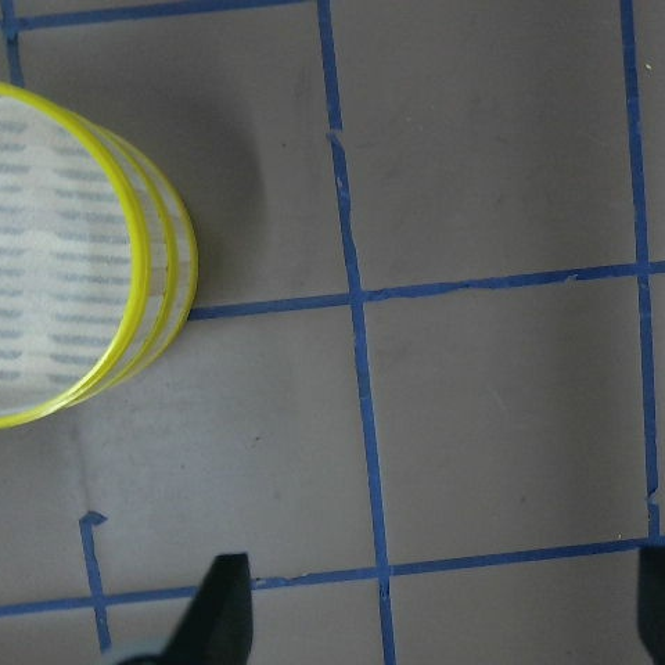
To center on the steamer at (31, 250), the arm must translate left.
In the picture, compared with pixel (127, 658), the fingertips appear higher.
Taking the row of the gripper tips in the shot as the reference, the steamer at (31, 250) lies above it.
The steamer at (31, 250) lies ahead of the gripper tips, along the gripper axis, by 11 inches.
